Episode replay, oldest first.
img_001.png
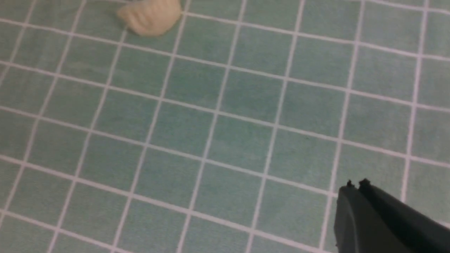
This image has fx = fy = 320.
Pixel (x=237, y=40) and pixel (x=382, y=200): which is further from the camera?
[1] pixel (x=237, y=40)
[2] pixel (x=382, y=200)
1
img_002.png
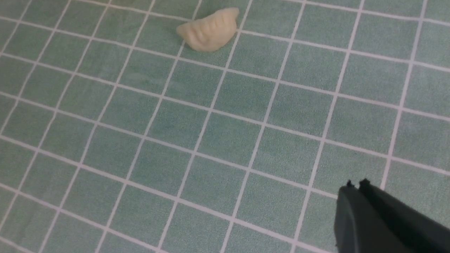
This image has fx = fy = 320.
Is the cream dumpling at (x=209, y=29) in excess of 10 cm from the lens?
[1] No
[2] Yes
2
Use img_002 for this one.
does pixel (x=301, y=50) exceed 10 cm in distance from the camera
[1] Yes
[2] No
1
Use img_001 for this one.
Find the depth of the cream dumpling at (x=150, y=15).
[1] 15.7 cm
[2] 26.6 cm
2
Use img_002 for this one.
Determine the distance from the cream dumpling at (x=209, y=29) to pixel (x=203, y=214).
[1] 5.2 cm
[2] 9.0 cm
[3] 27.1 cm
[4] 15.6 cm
4
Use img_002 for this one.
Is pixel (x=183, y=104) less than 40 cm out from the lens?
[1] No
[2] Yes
2
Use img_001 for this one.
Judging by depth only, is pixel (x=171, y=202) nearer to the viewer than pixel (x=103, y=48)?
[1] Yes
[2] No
1
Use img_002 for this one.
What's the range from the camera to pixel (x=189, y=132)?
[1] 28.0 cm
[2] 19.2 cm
1
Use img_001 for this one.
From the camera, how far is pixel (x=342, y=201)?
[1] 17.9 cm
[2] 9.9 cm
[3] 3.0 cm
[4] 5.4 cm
2
